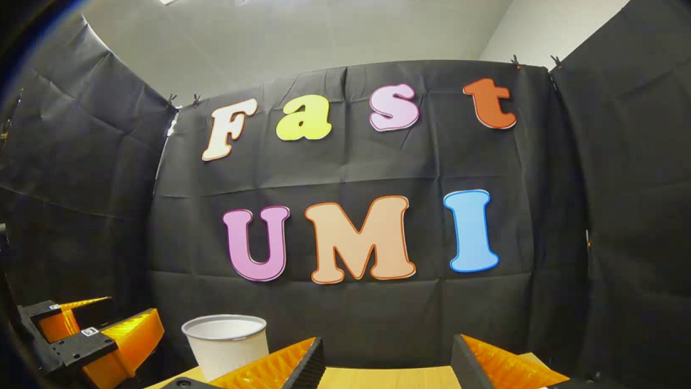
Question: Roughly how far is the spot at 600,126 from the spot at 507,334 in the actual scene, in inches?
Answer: 39.6

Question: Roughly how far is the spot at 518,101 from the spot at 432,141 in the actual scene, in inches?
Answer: 20.1

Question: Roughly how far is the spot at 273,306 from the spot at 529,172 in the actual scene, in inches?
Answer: 45.0

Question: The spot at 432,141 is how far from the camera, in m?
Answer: 0.985

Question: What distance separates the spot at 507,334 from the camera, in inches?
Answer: 28.0

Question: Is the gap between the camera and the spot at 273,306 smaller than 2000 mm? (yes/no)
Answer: yes

